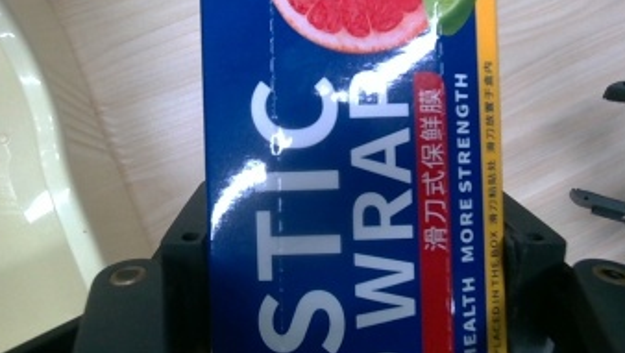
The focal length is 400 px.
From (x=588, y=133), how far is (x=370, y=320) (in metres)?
0.439

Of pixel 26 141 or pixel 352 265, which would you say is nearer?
pixel 352 265

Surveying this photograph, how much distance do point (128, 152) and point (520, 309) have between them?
30.6 centimetres

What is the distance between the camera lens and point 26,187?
29.8 centimetres

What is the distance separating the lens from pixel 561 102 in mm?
402

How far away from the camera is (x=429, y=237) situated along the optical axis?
7.0 centimetres

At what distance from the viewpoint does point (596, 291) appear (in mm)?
62

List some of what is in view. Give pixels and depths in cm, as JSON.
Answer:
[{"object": "box", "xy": [346, 183], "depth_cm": 6.9}]

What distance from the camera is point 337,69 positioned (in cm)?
6.9

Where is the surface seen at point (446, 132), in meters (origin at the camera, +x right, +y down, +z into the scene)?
(0.023, -0.008, 0.070)

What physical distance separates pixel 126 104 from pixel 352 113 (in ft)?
0.960

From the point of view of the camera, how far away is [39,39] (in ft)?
0.780

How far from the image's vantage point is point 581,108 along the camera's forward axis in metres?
0.407

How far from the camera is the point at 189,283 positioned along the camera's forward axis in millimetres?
73

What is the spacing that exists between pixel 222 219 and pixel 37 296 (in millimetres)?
312

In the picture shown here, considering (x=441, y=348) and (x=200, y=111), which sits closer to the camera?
(x=441, y=348)

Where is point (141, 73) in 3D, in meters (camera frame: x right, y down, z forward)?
(-0.136, -0.083, 0.316)
